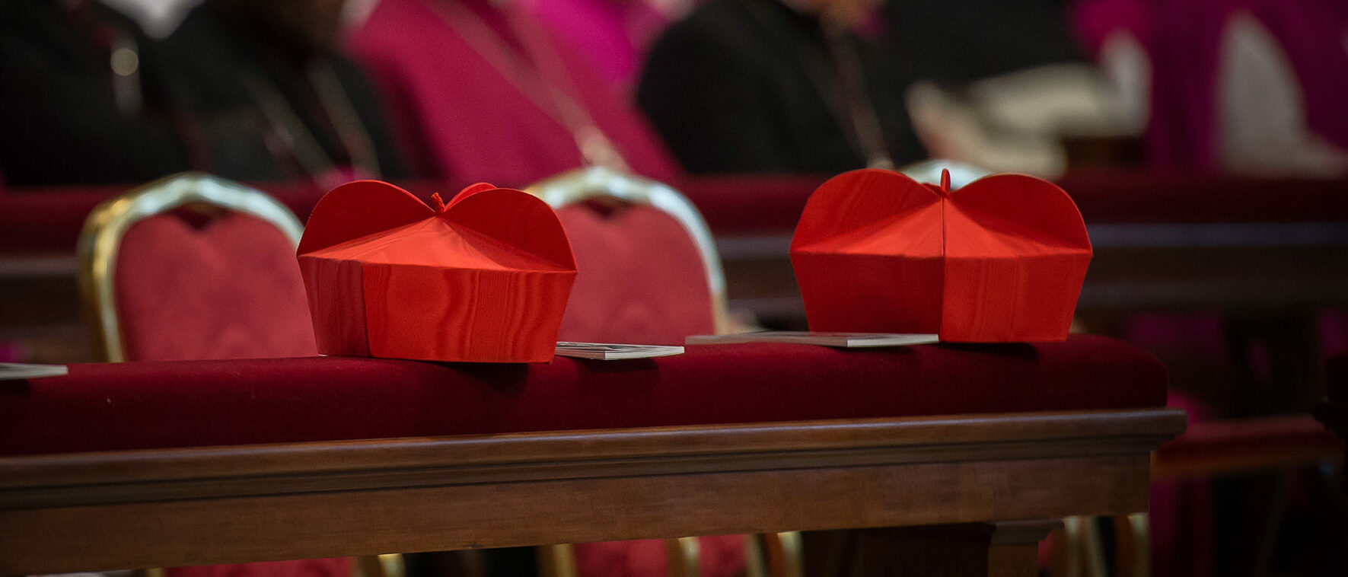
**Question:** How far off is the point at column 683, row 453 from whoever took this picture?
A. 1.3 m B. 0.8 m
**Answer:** A.

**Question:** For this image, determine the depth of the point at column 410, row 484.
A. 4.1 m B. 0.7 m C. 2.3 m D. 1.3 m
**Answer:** D.

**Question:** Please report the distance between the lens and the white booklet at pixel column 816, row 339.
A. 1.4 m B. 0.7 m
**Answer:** A.

